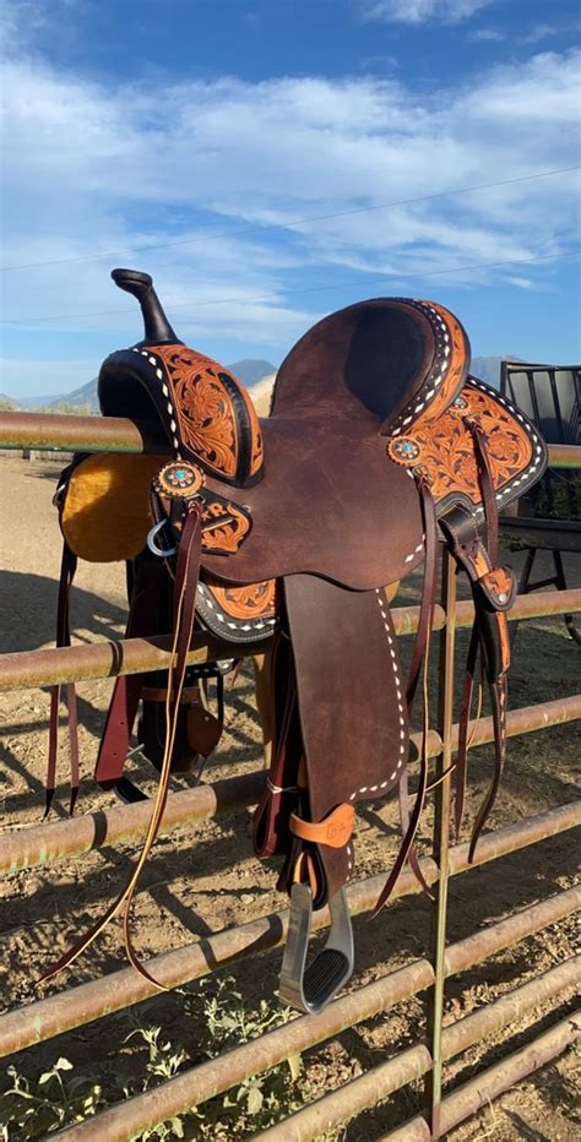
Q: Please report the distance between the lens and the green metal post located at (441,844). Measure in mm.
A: The green metal post located at (441,844) sits about 1620 mm away.
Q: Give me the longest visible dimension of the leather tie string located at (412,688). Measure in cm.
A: close to 56.1 cm
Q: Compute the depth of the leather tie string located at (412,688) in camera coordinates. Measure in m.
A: Its depth is about 1.430 m.
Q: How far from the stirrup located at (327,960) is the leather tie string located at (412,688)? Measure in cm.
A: roughly 35.1 cm
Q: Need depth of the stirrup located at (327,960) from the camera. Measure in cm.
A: It's about 135.9 cm away.
